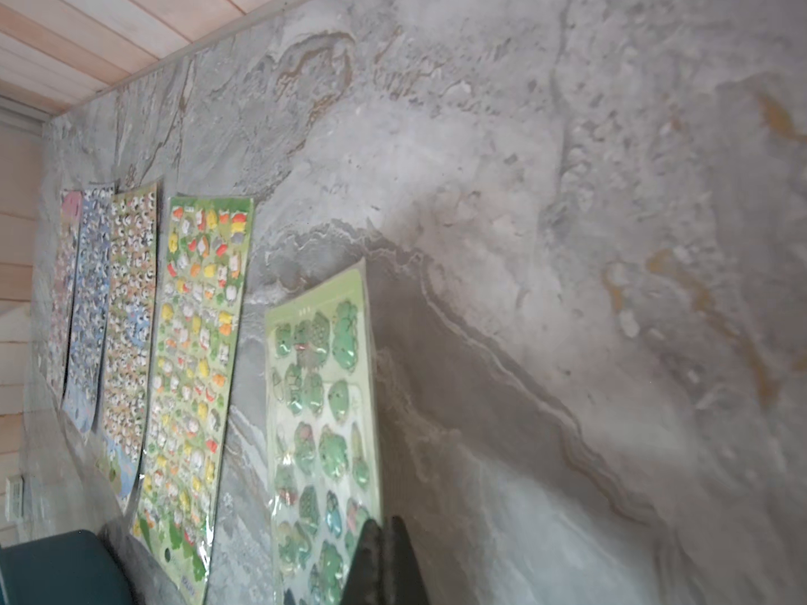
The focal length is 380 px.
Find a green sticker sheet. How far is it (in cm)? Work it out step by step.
Pixel: (208, 242)
Endpoints: (166, 571), (212, 198)
Apparent size = √((212 − 166)² + (571 − 198)²) = 376 px
True size ≈ 23.0 cm
Distance = focal length × true size / apparent size = 380 × 23.0 / 376 = 23.2 cm
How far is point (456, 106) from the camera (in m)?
0.122
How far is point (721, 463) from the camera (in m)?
0.079
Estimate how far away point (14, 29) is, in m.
0.335
